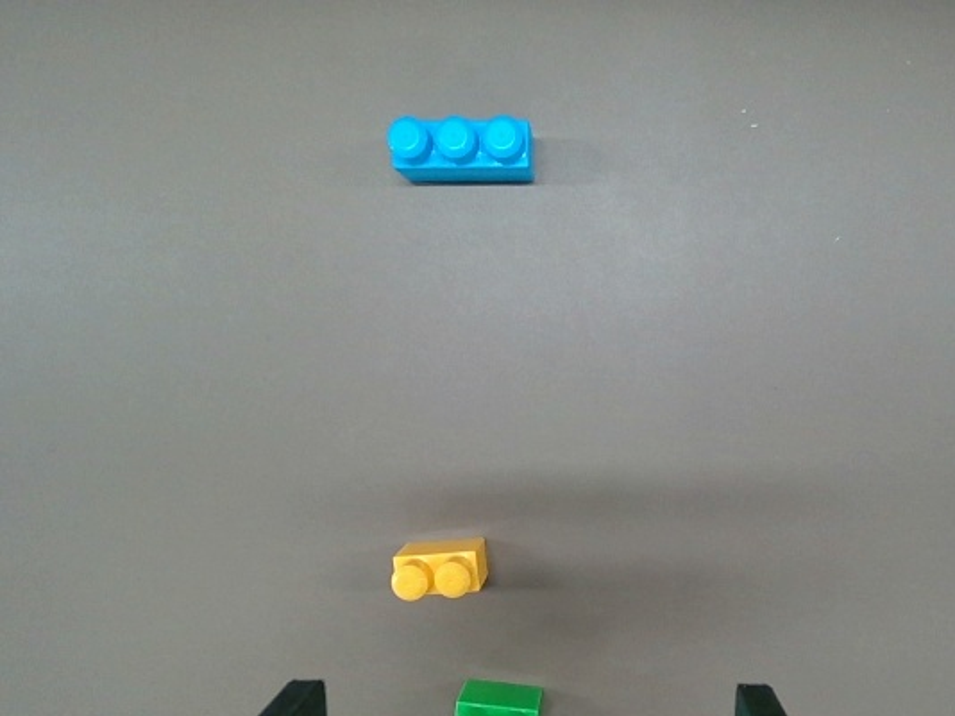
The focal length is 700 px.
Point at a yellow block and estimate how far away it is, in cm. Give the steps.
Location: (451, 568)
Opposite edges: (394, 573), (485, 565)
Apparent span = √((485 − 394)² + (573 − 565)²) = 91 px
True span ≈ 6.5 cm
Distance from the camera = focal length × true span / apparent span = 700 × 6.5 / 91 = 50.0 cm
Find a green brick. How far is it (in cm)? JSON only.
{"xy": [494, 711], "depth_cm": 52.4}
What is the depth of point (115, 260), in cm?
52.2
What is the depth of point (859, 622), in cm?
54.7
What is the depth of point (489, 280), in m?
0.518
